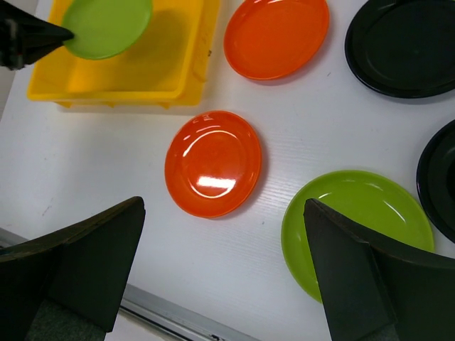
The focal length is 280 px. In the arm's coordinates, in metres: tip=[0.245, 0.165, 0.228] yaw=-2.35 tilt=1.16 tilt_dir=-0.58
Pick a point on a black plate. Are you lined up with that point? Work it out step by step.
Black plate: pixel (400, 42)
Where the gripper would land if it went straight down: (306, 223)
Offset right in the image ≈ 0.125 m
Offset up in the image ≈ 0.205 m
Image right, in the arm's axes = (cos(yaw), sin(yaw)) = (cos(-2.35), sin(-2.35)) = (-0.703, -0.711)
Image up, in the arm's axes = (-sin(yaw), cos(yaw)) = (0.711, -0.703)
Move = offset right × image right + offset up × image up = 0.125 × (-0.703, -0.711) + 0.205 × (0.711, -0.703) = (0.058, -0.233) m
Target = tip + move = (0.245, 0.165) + (0.058, -0.233) = (0.303, -0.068) m
Distance to move = √(0.058² + (-0.233)²) = 0.240 m
Lined up (within 0.02 m)? 0.240 ≥ 0.02, so no
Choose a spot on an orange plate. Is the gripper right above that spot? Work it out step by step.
Orange plate: pixel (214, 159)
Where the gripper would land if it went straight down: (306, 223)
Offset right in the image ≈ -0.122 m
Offset up in the image ≈ 0.093 m
Image right, in the arm's axes = (cos(yaw), sin(yaw)) = (cos(-2.35), sin(-2.35)) = (-0.703, -0.711)
Image up, in the arm's axes = (-sin(yaw), cos(yaw)) = (0.711, -0.703)
Move = offset right × image right + offset up × image up = -0.122 × (-0.703, -0.711) + 0.093 × (0.711, -0.703) = (0.152, 0.021) m
Target = tip + move = (0.245, 0.165) + (0.152, 0.021) = (0.397, 0.186) m
Distance to move = √(0.152² + 0.021²) = 0.153 m
Lined up (within 0.02 m)? 0.153 ≥ 0.02, so no
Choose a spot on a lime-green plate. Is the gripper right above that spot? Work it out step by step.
Lime-green plate: pixel (106, 26)
Where the gripper would land if it went straight down: (306, 223)
Offset right in the image ≈ -0.268 m
Offset up in the image ≈ 0.304 m
Image right, in the arm's axes = (cos(yaw), sin(yaw)) = (cos(-2.35), sin(-2.35)) = (-0.703, -0.711)
Image up, in the arm's axes = (-sin(yaw), cos(yaw)) = (0.711, -0.703)
Move = offset right × image right + offset up × image up = -0.268 × (-0.703, -0.711) + 0.304 × (0.711, -0.703) = (0.405, -0.023) m
Target = tip + move = (0.245, 0.165) + (0.405, -0.023) = (0.650, 0.142) m
Distance to move = √(0.405² + (-0.023)²) = 0.406 m
Lined up (within 0.02 m)? 0.406 ≥ 0.02, so no
